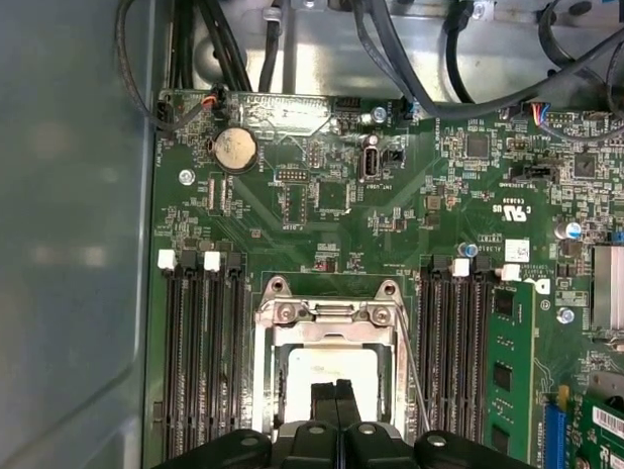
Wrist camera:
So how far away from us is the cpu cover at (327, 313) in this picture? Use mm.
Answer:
193 mm from the camera.
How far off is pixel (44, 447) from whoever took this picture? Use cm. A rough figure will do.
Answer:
Depth: 12 cm.
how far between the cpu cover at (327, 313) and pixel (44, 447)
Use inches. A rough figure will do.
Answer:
About 5 in.
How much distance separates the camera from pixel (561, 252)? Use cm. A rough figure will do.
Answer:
21 cm, roughly.
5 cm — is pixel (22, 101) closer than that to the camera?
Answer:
no
